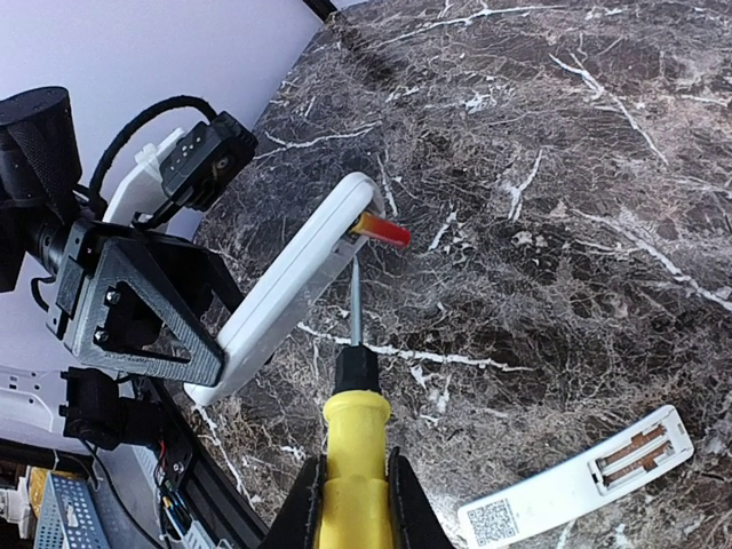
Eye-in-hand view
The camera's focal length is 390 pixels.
Prompt: the surface at (534, 26) vs the surface at (109, 359), which is further away
Reply in plain English.
Response: It's the surface at (534, 26).

Prompt: Please tell me the depth of the surface at (633, 410) as seen from the camera. Report lengths in meters. Reply in plain English.
Response: 0.190m, roughly.

Prompt: From where the camera is, is the surface at (159, 420) the more distant one compared to the surface at (522, 517)?
Response: yes

